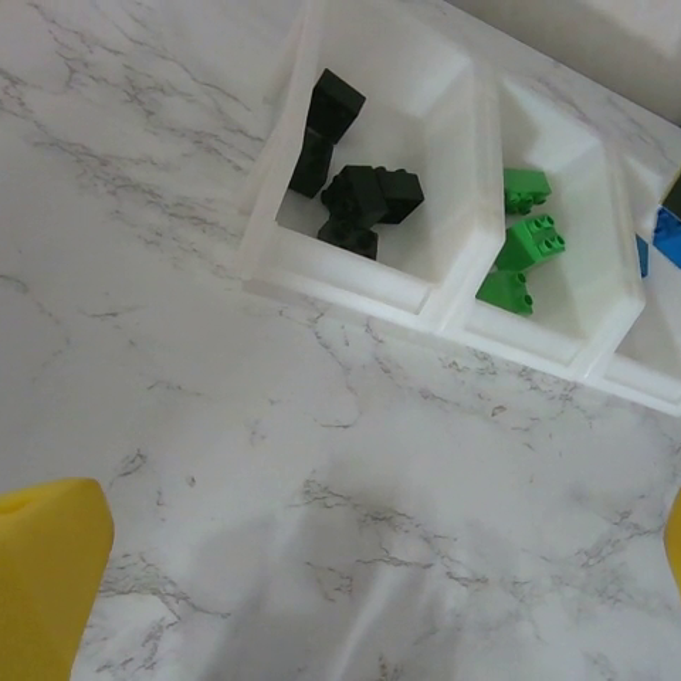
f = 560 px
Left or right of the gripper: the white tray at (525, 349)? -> right
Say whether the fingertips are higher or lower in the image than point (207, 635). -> higher
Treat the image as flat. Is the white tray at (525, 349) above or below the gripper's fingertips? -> above
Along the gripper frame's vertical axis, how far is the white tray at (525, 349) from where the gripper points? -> 10.7 centimeters down
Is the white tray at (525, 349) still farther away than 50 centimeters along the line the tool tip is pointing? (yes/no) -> no
